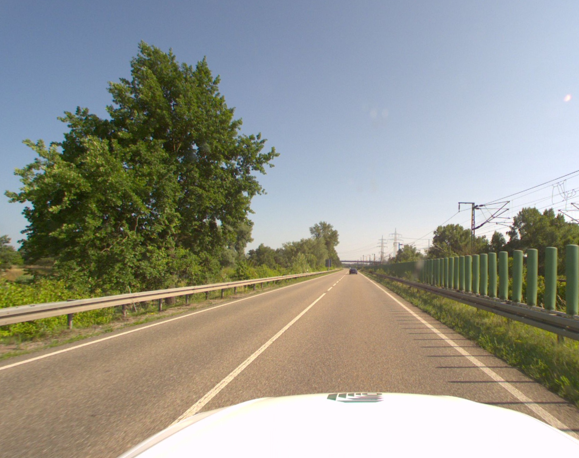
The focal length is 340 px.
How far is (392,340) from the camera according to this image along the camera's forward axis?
6.41m

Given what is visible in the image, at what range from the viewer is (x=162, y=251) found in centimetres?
1700

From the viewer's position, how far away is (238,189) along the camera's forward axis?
760 inches

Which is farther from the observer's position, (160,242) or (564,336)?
(160,242)

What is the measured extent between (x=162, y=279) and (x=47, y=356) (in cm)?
1054

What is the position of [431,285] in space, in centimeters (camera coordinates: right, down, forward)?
(679, 266, 1496)

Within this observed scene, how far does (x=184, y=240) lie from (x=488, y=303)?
16419 mm

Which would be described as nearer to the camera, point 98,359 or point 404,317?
point 98,359

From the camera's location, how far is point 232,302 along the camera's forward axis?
1564 cm

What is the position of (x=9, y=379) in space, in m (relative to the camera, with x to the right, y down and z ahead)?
(-3.78, 2.08, 5.23)

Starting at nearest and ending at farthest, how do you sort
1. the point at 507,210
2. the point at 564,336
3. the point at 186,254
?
the point at 564,336 → the point at 186,254 → the point at 507,210

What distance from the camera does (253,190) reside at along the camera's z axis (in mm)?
19193

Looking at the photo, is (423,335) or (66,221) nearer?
(423,335)

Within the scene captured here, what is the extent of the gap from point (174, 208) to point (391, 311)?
37.6ft

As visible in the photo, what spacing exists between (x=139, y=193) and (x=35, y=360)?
9.38m

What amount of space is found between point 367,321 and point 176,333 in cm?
482

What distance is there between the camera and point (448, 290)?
497 inches

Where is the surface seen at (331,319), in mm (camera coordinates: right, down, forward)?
(1270, 2595, 9512)

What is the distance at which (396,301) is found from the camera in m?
14.0

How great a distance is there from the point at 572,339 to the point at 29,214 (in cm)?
2021

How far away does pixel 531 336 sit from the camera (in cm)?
558

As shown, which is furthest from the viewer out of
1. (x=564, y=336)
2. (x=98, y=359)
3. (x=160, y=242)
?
(x=160, y=242)

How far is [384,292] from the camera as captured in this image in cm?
1904
